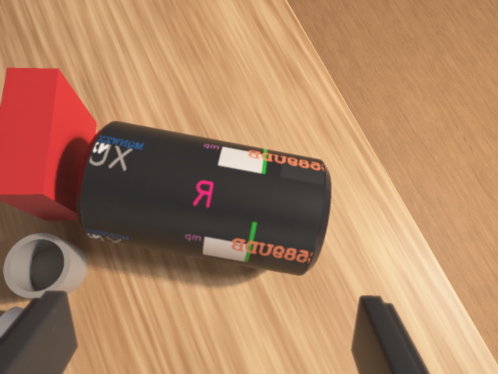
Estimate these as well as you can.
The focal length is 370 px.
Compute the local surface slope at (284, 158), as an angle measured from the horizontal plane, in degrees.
44 deg
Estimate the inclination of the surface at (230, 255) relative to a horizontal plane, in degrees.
67 deg
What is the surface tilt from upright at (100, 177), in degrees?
78 deg
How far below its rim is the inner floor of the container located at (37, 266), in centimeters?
2 centimetres
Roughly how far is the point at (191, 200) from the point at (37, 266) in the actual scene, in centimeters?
11 centimetres
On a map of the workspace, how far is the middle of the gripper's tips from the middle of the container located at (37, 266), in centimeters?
10 centimetres
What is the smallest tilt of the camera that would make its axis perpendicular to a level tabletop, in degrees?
17 deg
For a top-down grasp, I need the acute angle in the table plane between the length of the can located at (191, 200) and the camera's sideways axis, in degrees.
10 deg
